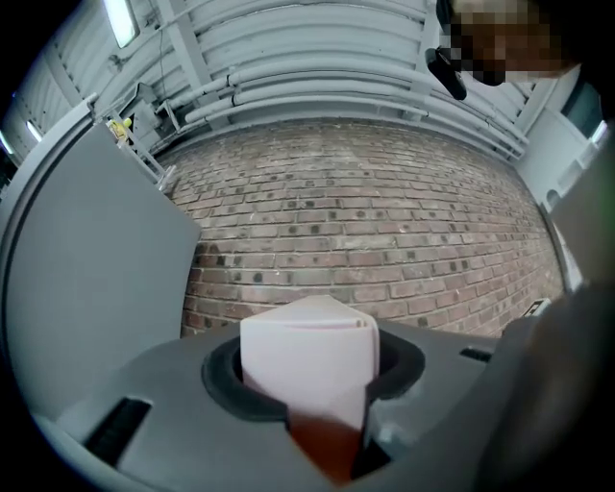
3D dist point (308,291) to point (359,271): 17.8 centimeters.
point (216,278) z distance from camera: 47.4 centimeters.
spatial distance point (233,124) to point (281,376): 168.1 centimeters.
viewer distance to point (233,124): 103.2 centimeters.
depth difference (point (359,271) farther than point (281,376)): 39.2 centimeters.
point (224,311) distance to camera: 42.5 centimeters.
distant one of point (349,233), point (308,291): Point (349,233).
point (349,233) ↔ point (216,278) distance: 51.5 centimeters.
